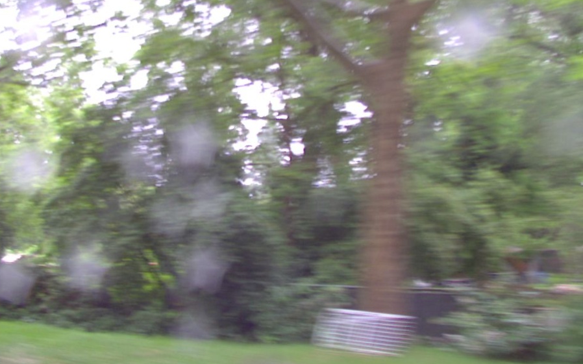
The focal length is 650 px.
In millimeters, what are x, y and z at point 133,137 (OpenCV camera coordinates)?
(-5140, -1412, 20793)

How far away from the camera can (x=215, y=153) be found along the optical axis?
2198 cm

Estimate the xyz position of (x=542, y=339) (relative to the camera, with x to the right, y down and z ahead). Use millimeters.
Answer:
(5109, 3190, 13939)

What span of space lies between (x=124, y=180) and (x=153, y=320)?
456 centimetres

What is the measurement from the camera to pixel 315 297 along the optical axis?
1772cm

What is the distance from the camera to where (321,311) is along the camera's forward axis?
17.0m

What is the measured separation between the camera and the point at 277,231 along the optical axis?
1740 cm

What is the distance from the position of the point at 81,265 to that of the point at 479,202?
48.2ft

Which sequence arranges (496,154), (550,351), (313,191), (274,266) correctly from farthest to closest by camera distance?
(496,154) > (313,191) > (274,266) > (550,351)

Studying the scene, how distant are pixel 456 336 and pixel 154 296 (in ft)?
32.3

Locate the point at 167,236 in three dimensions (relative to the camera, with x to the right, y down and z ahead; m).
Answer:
(-3.50, 1.47, 18.01)

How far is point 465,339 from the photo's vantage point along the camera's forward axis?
1381cm

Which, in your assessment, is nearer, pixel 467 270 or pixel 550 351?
pixel 550 351

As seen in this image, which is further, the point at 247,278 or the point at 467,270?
the point at 467,270

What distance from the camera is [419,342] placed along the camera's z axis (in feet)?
29.8

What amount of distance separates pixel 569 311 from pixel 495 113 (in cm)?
1707

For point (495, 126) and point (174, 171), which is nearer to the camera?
point (174, 171)

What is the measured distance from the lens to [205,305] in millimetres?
17641

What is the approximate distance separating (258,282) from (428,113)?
1649cm

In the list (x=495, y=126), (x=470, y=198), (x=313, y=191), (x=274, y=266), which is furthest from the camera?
(x=495, y=126)

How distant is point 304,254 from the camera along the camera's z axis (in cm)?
2067

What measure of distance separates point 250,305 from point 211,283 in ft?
6.50

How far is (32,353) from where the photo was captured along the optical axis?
840cm
